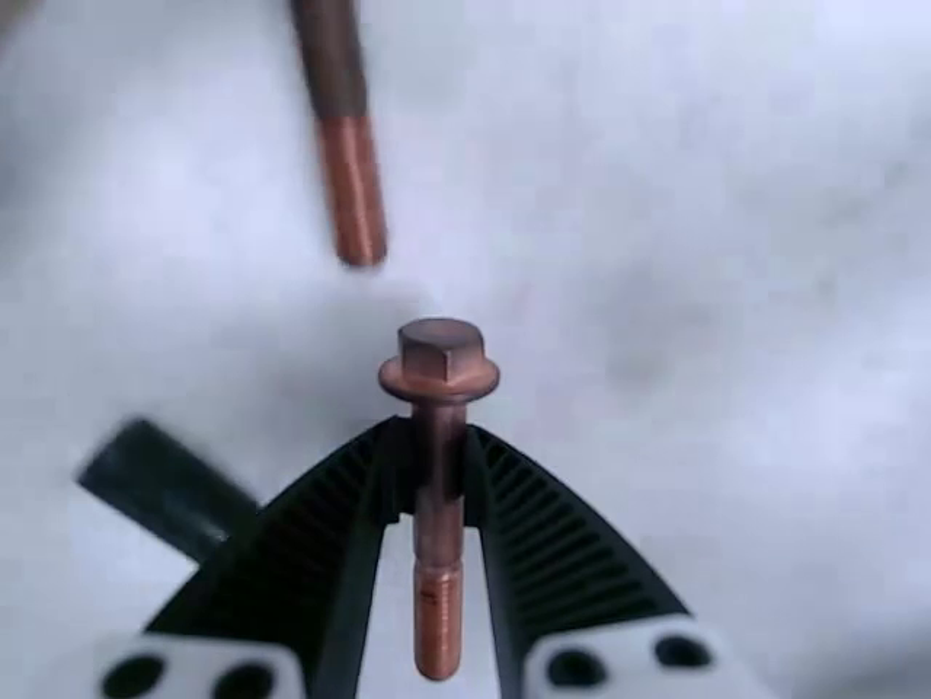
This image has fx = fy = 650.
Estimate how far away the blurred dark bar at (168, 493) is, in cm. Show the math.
Actual span ≈ 1.8 cm
Edge pixels: (143, 528), (196, 455)
Span in the image = √((196 − 143)² + (528 − 455)²) = 90 px
Distance from the camera = focal length × actual span / span in the image = 650 × 1.8 / 90 = 13.0 cm
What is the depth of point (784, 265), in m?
0.13
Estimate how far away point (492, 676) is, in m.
0.19
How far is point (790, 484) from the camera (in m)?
0.15
